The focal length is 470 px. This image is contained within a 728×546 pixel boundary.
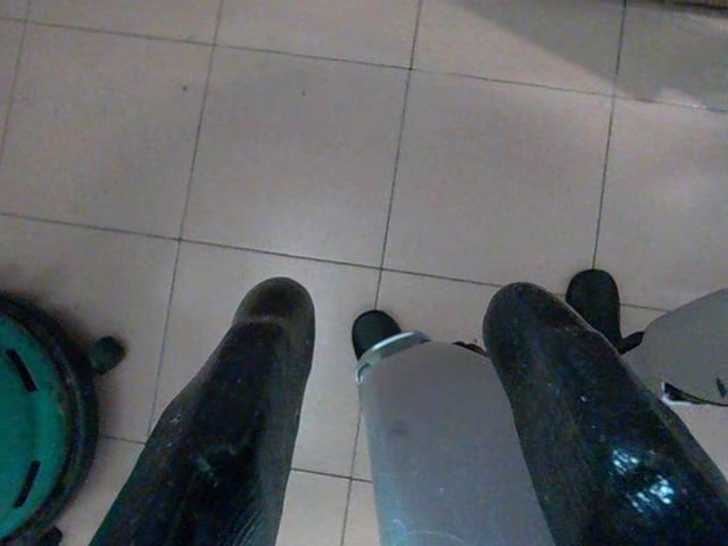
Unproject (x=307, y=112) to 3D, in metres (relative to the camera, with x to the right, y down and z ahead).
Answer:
(-0.083, -0.220, 0.641)

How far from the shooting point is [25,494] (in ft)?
1.768

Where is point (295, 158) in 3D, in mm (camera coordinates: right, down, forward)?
(-100, -155, 640)

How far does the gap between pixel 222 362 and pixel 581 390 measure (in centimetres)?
5.2

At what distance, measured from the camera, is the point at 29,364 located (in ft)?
1.780

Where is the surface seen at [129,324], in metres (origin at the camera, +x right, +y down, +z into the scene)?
(-0.333, 0.076, 0.640)

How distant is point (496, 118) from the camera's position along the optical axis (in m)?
0.631

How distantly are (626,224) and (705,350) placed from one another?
1.036 feet

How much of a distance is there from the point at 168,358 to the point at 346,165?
364 mm

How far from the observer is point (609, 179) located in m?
0.626

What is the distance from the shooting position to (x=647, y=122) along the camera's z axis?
624 millimetres

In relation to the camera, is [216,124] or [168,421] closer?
[168,421]

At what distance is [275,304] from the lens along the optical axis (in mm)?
86

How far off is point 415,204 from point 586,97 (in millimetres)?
275

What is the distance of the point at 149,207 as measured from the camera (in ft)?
2.110

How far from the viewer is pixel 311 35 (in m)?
0.644

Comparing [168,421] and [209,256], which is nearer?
[168,421]

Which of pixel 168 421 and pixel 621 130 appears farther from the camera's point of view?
pixel 621 130

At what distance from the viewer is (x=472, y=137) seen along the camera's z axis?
63.2cm

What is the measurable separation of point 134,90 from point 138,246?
0.728 feet
